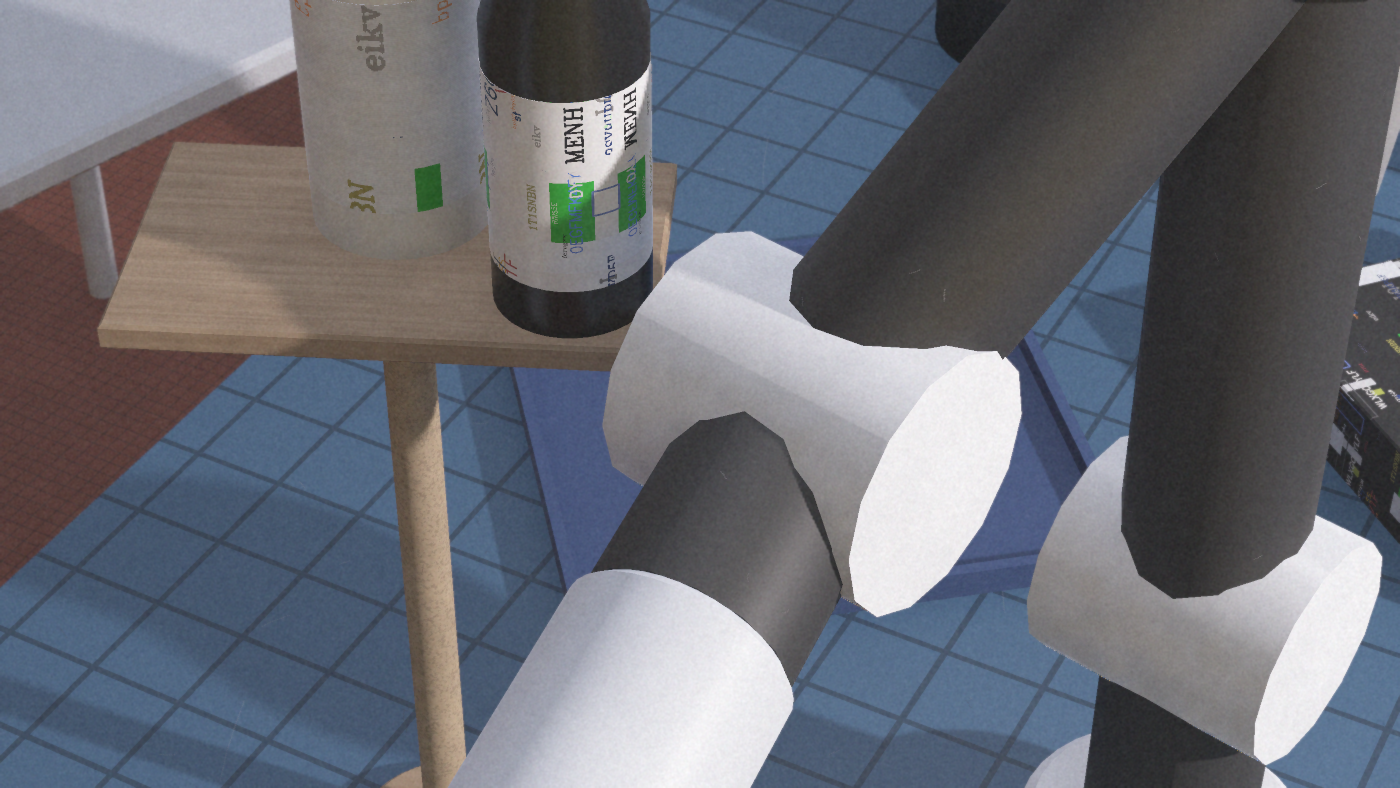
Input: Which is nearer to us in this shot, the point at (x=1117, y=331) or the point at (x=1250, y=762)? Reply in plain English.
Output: The point at (x=1250, y=762) is closer.
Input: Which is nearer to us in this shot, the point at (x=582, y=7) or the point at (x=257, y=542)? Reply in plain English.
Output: The point at (x=582, y=7) is closer.
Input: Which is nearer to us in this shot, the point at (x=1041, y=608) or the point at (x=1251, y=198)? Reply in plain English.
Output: The point at (x=1251, y=198) is closer.
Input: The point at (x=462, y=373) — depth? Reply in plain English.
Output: 106.0 cm or so.
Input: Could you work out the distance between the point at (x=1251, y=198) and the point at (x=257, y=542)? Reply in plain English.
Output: It comes to 46.2 cm.
